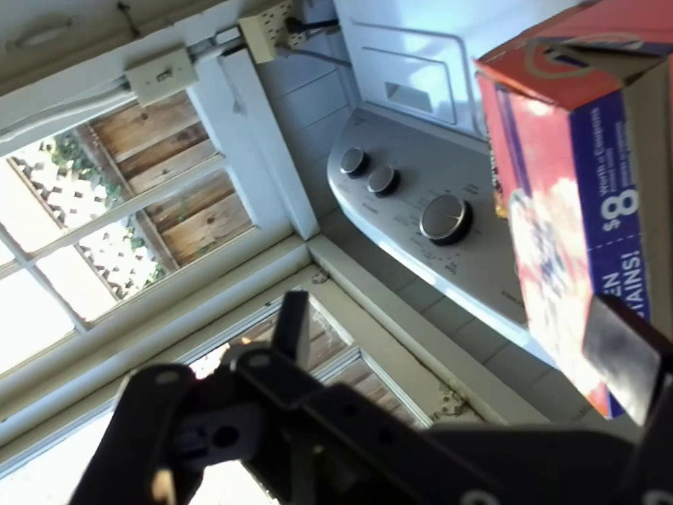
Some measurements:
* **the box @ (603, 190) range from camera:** 26.1 cm
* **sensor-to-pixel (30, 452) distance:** 105.0 cm
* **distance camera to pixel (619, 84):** 23.4 cm
